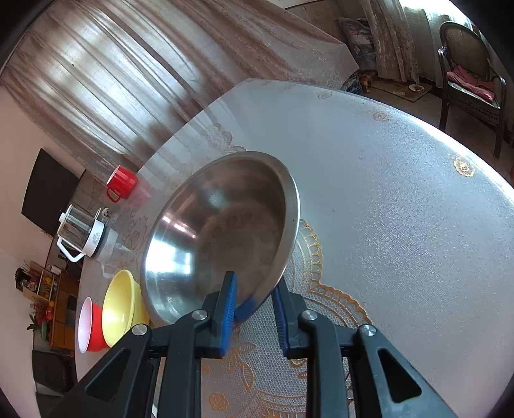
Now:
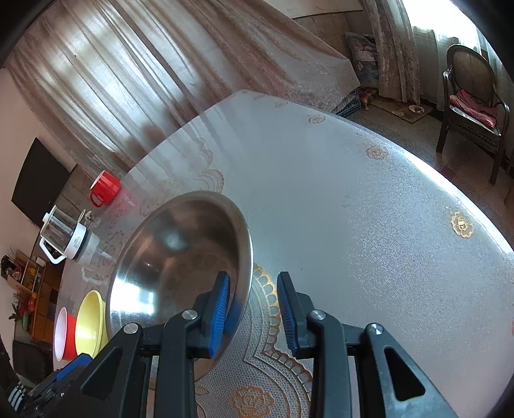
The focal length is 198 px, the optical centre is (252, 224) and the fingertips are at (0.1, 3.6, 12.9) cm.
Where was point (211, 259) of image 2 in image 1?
[246, 217]
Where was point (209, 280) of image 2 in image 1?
[247, 235]
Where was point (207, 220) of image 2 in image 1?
[241, 179]
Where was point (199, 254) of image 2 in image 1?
[233, 215]
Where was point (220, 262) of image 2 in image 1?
[255, 218]
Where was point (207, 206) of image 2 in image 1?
[239, 165]
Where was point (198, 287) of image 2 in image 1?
[235, 244]
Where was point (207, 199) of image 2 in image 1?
[239, 158]
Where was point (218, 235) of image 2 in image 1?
[253, 192]
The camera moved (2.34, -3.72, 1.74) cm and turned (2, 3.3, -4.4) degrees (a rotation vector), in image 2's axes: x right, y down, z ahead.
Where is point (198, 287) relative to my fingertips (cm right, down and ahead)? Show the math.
In image 1: (235, 244)
Lens distortion: too large to triangulate
Estimated depth ≈ 17.3 cm
Right of the camera ≈ -5.0 cm
Down from the camera ≈ 5.8 cm
From the fingertips = (right, down, depth) − fingertips = (-5.0, 5.8, 17.3) − (0.1, 3.6, 12.9) = (-5.1, 2.2, 4.4) cm
Would the fingertips close on that exact spot? no
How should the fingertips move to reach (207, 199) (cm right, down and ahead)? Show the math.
In image 1: (239, 158)
Lens distortion: too large to triangulate
Estimated depth ≈ 16.2 cm
Right of the camera = (x − centre x) × depth ÷ focal length = (207 − 252) × 16.2 ÷ 198 = -3.7 cm
Down from the camera = (y − centre y) × depth ÷ focal length = (199 − 224) × 16.2 ÷ 198 = -2.0 cm
From the fingertips = (right, down, depth) − fingertips = (-3.7, -2.0, 16.2) − (0.1, 3.6, 12.9) = (-3.8, -5.6, 3.3) cm
Would the fingertips close on that exact spot? no
